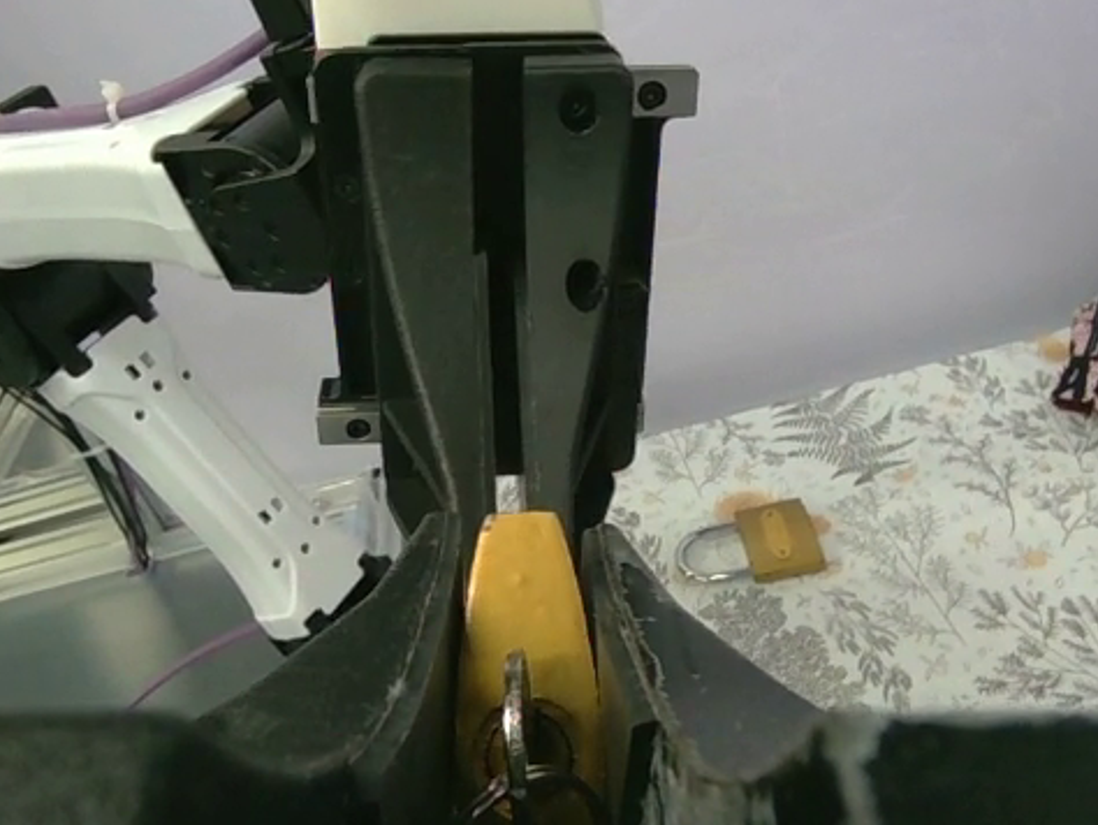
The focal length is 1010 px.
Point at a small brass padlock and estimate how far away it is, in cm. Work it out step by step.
Pixel: (777, 531)
Edge pixels: (676, 563), (817, 532)
Size in pixels = sqrt((817 - 676)^2 + (563 - 532)^2) = 144 px
True size: about 10.3 cm
Distance = focal length * true size / size in pixels = 1010 * 10.3 / 144 = 72.2 cm
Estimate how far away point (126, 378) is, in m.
0.515
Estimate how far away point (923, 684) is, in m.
0.612
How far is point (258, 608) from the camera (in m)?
0.575
